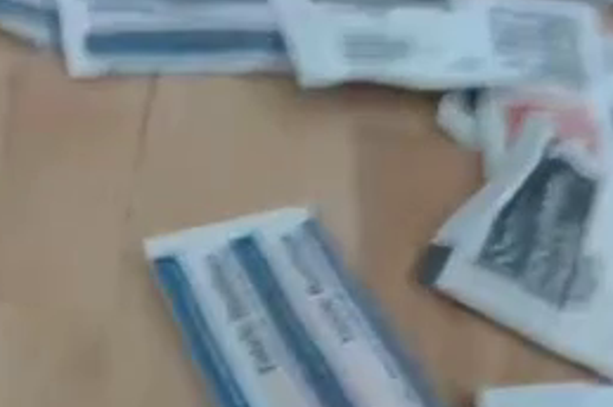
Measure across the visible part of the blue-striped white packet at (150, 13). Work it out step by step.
Actual span ≈ 4.6 cm
Endpoints: (61, 16), (271, 11)
Span in the image = √((271 - 61)² + (16 - 11)²) = 210 px
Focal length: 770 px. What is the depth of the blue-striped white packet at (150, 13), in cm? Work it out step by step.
Depth = focal length · actual span / span in the image = 770 · 4.6 / 210 = 16.9 cm
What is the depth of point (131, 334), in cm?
12.6
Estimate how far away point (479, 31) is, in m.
0.18
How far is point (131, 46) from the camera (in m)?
0.16
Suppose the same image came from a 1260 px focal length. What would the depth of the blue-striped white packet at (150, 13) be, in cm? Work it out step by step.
Depth = focal length · actual span / span in the image = 1260 · 4.6 / 210 = 27.6 cm
